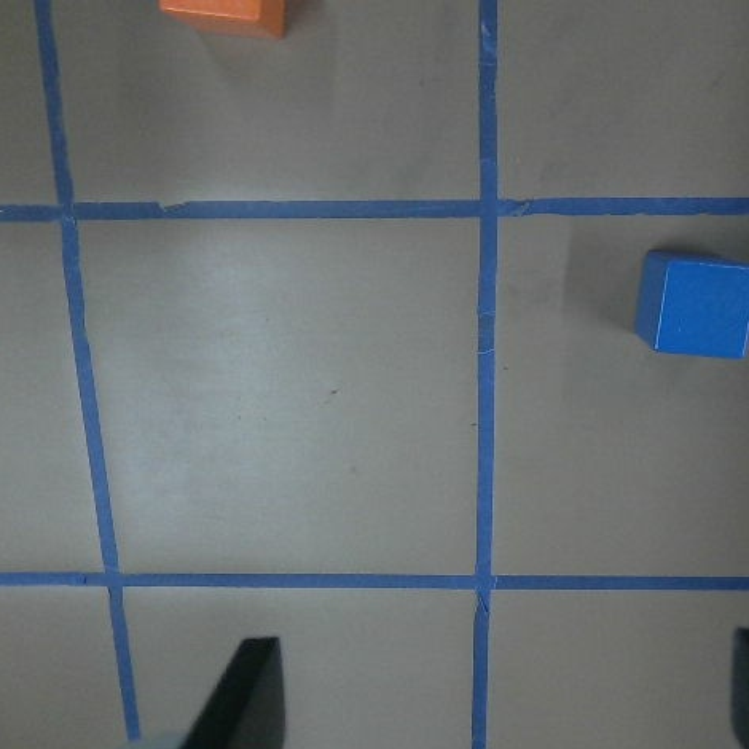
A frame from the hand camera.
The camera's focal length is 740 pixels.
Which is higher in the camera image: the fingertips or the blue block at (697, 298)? In the camera image, the blue block at (697, 298) appears higher than the fingertips.
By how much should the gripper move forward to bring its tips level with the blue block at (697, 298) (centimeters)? Approximately 23.7 centimeters.
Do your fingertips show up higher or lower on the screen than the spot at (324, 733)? The fingertips are higher in the image.
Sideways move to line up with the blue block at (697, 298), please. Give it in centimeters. For the blue block at (697, 298): 11.8 centimeters right.
